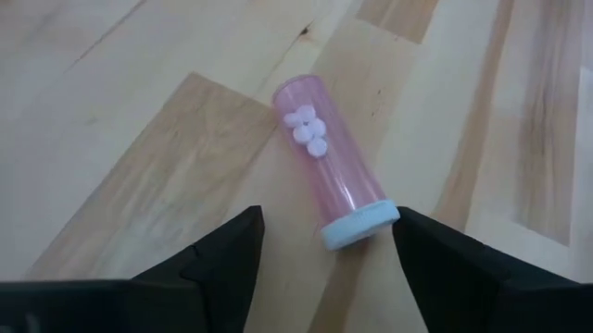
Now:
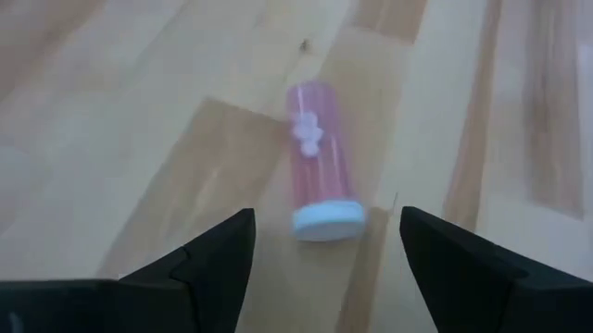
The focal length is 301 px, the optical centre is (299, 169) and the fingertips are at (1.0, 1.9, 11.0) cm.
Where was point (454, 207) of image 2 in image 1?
[443, 218]
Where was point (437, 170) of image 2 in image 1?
[430, 178]
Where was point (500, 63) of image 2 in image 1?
[503, 77]
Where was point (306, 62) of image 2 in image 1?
[304, 49]
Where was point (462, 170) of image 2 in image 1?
[455, 182]
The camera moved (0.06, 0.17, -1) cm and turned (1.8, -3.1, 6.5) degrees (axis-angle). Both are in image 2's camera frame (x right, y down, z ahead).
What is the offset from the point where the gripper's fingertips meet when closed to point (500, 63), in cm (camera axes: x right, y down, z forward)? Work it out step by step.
Match in image 1: (503, 77)
Lens distortion: small
Corrected for the turn = (503, 77) rotated by (-1.8, 3.1, -6.5) degrees = (514, 60)
Parallax in x = 514 - 500 = 14 px
Pixels from centre = 514 - 299 = 215 px
Depth = (focal length * move right - pixels from centre * move ahead) / parallax = (301 * 0.06 - 215 * (-1)) / 14 = (18.06 - (-215)) / 14 = 233.06 / 14 = 16.6 cm
Right of the camera ≈ 11.3 cm
Down from the camera ≈ -5.9 cm
Offset = (right, down, depth) - fingertips = (11.3, -5.9, 16.6) - (1.0, 1.9, 11.0) = (10.3, -7.8, 5.6) cm
Would the fingertips close on that exact spot? no
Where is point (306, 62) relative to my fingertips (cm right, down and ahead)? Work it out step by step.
Match in image 1: (304, 49)
Lens distortion: small
Corrected for the turn = (304, 49) rotated by (-1.8, 3.1, -6.5) degrees = (307, 59)
Parallax in y = 59 - 62 = -3 px, too small to triangulate
Estimated depth ≈ 16.5 cm
Right of the camera = (x - centre x) * depth / focal length = (306 - 299) * 16.5 / 301 = 0.4 cm
Down from the camera = (y - centre y) * depth / focal length = (62 - 169) * 16.5 / 301 = -5.9 cm
Offset = (right, down, depth) - fingertips = (0.4, -5.9, 16.5) - (1.0, 1.9, 11.0) = (-0.6, -7.8, 5.5) cm
Would the fingertips close on that exact spot? no
